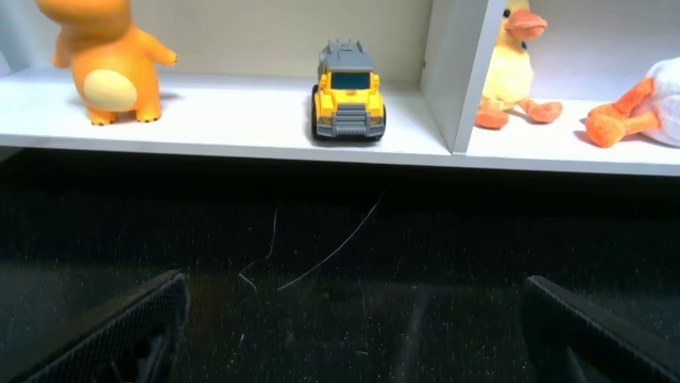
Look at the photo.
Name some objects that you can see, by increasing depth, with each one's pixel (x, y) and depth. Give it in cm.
- yellow toy truck: [346, 100], 26.9 cm
- orange dinosaur figurine: [112, 61], 28.7 cm
- white plush toy: [651, 109], 30.2 cm
- yellow plush duck: [510, 75], 33.2 cm

